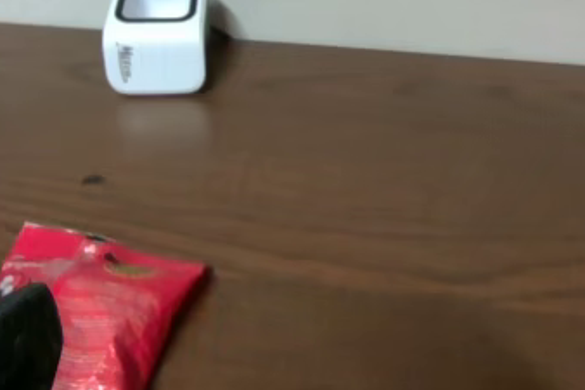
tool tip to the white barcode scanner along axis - 0.396 m
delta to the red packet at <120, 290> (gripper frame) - left 0.103 m, down 0.112 m, forward 0.139 m
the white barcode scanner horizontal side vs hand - left
